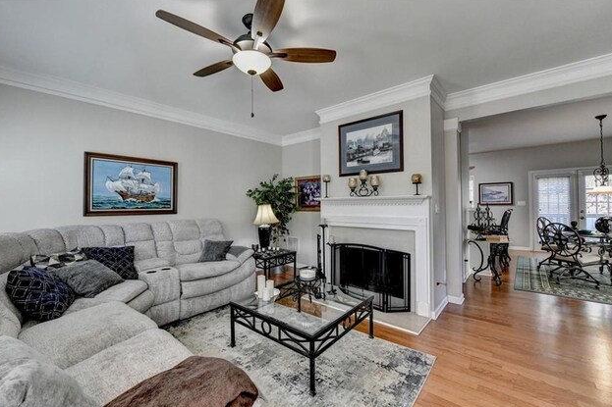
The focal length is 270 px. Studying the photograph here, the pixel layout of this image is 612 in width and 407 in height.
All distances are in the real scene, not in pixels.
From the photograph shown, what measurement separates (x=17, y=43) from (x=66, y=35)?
19.9 inches

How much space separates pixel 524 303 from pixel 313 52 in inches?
151

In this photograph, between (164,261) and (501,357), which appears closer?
(501,357)

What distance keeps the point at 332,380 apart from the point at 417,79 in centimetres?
298

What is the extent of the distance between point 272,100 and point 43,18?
2149mm

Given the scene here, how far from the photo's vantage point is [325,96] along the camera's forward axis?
3375 millimetres

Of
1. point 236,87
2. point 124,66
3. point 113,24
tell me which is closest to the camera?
point 113,24

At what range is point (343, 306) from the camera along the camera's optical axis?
231 cm

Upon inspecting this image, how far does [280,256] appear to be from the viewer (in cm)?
406

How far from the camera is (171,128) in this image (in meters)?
3.82

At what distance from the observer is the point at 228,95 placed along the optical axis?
336cm

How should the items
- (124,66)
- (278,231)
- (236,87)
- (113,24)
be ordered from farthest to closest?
(278,231)
(236,87)
(124,66)
(113,24)

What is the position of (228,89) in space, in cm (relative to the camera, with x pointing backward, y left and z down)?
(-318, 92, -135)

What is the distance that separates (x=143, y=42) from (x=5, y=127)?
1725 mm

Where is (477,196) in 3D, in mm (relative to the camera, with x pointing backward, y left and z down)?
(-7821, -4979, -202)

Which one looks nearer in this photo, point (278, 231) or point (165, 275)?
point (165, 275)

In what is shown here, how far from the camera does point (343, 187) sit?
3702mm

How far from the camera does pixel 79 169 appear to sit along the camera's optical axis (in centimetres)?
304

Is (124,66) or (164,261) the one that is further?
(164,261)

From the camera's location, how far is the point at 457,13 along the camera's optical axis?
6.37 feet

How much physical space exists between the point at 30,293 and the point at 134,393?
1.46 meters

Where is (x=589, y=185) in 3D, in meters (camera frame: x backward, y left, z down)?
(-6.31, -6.62, -0.42)

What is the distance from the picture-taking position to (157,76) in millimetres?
2832
